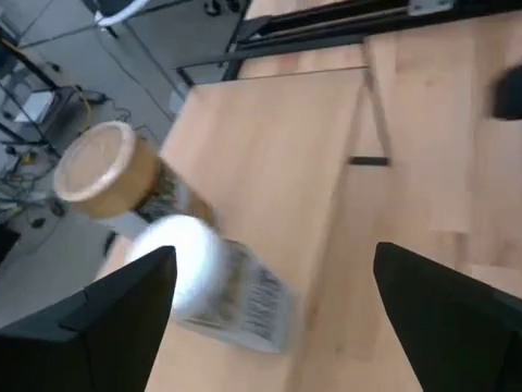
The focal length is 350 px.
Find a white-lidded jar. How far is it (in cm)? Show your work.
Position in the image: (232, 298)
Edge pixels: (189, 328), (237, 243)
Size in pixels = sqrt((237 - 189)^2 + (328 - 243)^2) = 98 px
Actual size: about 4.5 cm
Depth = focal length * actual size / size in pixels = 350 * 4.5 / 98 = 16.1 cm
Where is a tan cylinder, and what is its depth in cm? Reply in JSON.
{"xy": [113, 180], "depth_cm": 19.4}
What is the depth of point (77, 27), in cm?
351.8
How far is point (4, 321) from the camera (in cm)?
189.8
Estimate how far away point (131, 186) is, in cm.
20.3
